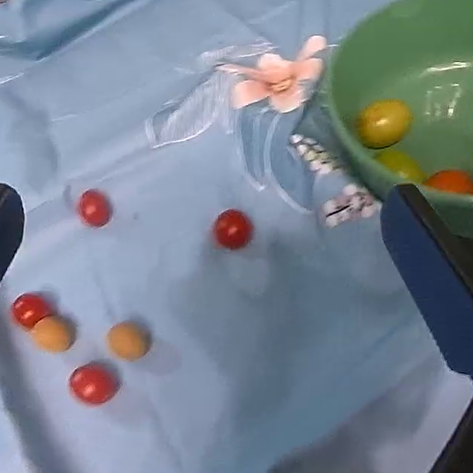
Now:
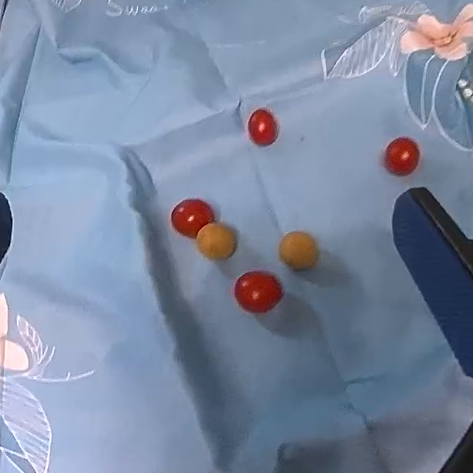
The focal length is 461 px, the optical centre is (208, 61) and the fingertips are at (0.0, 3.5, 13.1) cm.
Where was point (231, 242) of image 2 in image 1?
[66, 335]
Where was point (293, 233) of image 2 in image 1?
[122, 323]
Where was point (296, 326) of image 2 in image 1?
[133, 416]
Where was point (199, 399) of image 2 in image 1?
out of view
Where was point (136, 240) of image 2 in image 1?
out of view
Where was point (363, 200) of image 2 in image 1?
[195, 281]
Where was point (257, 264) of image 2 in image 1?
[93, 355]
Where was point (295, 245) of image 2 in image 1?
[124, 336]
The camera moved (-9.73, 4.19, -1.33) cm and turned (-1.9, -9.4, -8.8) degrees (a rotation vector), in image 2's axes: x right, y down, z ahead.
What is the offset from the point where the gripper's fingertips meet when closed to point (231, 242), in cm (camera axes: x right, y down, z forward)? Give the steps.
In image 1: (66, 335)
Lens distortion: too large to triangulate
Depth ≈ 30.2 cm
Right of the camera ≈ 1.6 cm
Down from the camera ≈ 12.6 cm
Offset = (right, down, depth) - fingertips = (1.6, 12.6, 30.2) - (0.0, 3.5, 13.1) = (1.6, 9.1, 17.1) cm
Is that point where the fingertips would close? no
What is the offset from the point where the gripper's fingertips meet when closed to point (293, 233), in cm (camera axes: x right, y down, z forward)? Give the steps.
In image 1: (122, 323)
Lens distortion: too large to triangulate
Depth ≈ 28.8 cm
Right of the camera ≈ 5.7 cm
Down from the camera ≈ 11.5 cm
Offset = (right, down, depth) - fingertips = (5.7, 11.5, 28.8) - (0.0, 3.5, 13.1) = (5.7, 8.0, 15.7) cm
Is that point where the fingertips would close? no
